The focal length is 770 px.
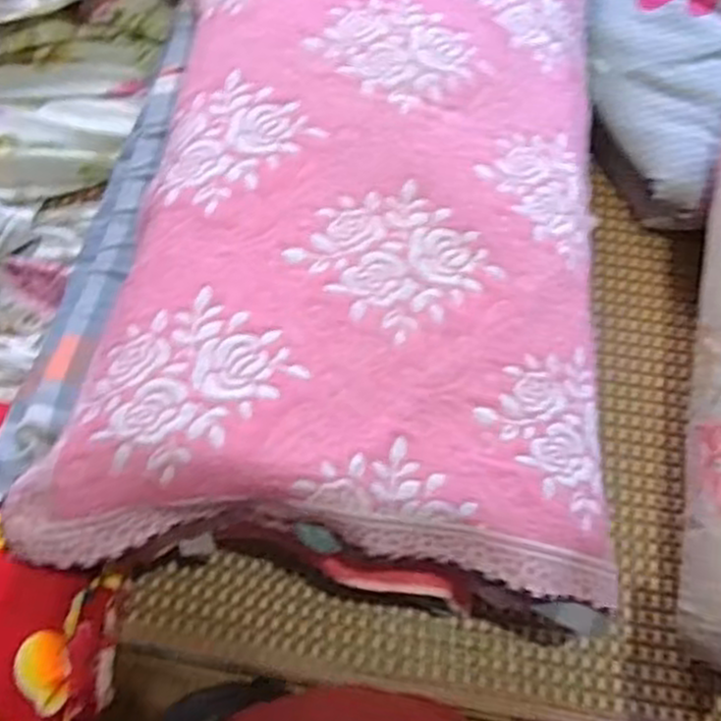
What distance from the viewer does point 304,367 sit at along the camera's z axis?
0.54m

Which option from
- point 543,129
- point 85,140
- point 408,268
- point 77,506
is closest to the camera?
point 77,506

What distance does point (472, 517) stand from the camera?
21.26 inches

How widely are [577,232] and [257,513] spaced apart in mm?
340

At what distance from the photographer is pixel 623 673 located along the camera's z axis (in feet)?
2.24

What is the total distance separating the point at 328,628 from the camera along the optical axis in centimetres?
69.1

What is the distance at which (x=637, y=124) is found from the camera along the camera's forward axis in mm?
767

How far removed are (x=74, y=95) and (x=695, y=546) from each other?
0.75 meters

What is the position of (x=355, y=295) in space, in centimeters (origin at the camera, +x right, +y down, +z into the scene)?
(-0.4, -5.1, 56.0)

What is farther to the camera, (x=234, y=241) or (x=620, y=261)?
(x=620, y=261)

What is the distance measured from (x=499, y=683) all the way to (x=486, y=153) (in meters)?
0.44

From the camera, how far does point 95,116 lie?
807 mm

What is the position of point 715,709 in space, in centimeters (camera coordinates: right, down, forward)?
(28.9, 27.8, 67.5)

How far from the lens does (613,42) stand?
2.551 feet

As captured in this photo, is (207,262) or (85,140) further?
(85,140)

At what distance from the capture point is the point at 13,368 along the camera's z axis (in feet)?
2.30

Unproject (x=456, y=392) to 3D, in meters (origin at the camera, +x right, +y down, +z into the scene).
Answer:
(0.068, 0.019, 0.559)

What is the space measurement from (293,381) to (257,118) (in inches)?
8.66

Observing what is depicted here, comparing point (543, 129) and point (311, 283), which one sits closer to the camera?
point (311, 283)

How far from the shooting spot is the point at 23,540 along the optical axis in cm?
52.5

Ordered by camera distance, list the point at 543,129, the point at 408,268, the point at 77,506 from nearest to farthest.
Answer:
the point at 77,506, the point at 408,268, the point at 543,129

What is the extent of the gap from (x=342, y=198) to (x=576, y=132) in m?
0.25

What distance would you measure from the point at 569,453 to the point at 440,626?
8.22 inches
